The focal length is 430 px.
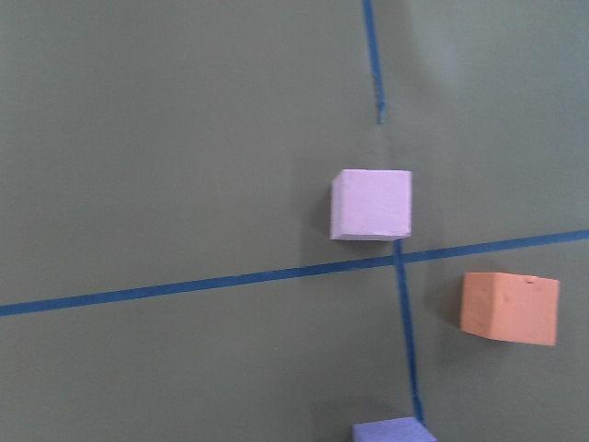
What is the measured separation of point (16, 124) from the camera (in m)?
0.392

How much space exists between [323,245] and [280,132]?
0.119 meters

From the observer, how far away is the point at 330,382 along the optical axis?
403mm

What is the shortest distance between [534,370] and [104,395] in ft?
1.351

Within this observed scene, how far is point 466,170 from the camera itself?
440mm

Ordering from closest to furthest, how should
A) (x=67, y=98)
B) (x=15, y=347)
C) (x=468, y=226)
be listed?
1. (x=15, y=347)
2. (x=67, y=98)
3. (x=468, y=226)

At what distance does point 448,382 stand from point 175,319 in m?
0.269

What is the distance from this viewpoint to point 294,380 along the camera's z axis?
1.313 ft

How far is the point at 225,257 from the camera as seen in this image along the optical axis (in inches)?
15.92

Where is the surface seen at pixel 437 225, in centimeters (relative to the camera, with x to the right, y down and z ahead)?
(14.4, 0.2, 43.2)

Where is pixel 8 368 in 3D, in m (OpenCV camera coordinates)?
(-0.250, 0.127, 0.372)

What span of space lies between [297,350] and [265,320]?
0.135ft

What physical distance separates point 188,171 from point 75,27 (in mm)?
175

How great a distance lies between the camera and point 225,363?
395mm

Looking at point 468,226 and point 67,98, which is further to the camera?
point 468,226

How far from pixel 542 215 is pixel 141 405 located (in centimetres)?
43.5

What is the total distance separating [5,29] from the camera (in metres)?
0.398

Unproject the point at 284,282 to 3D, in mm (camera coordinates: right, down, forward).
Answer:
(-10, 56, 408)

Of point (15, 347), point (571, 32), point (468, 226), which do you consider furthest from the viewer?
point (571, 32)

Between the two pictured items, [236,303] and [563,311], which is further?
[563,311]

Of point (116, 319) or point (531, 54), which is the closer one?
point (116, 319)

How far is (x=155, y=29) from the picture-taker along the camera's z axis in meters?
0.416

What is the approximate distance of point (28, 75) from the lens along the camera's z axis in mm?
398
